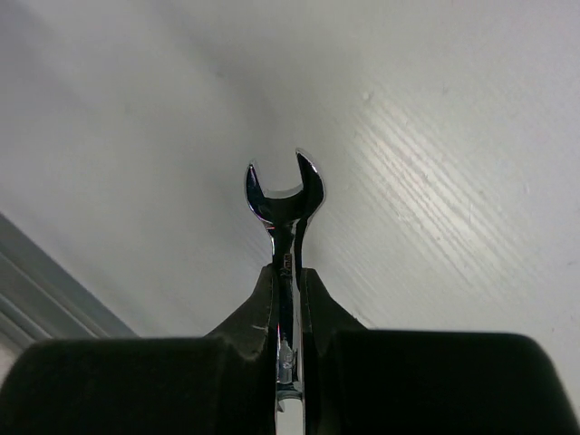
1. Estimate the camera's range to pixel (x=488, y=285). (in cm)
20 centimeters, roughly.
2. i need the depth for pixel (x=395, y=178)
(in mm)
It's 190 millimeters away.
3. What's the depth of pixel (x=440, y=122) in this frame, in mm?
Maybe 181 millimeters.
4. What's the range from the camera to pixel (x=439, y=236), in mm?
It's roughly 196 millimeters from the lens.
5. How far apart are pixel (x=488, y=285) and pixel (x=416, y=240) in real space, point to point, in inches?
My estimate is 2 inches.
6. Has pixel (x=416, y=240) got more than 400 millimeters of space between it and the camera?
No
